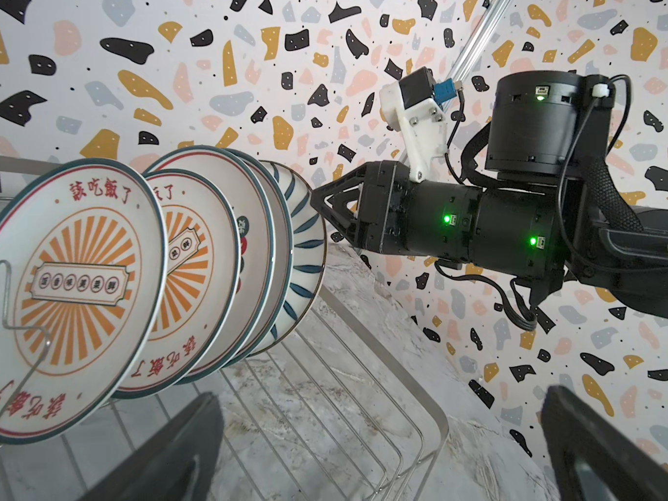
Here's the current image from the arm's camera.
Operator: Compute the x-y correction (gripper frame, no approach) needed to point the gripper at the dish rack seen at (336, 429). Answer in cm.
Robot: Move 4.9cm to the left and 28.2cm down.
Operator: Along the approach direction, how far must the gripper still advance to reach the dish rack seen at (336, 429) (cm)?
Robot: It's 18.1cm.
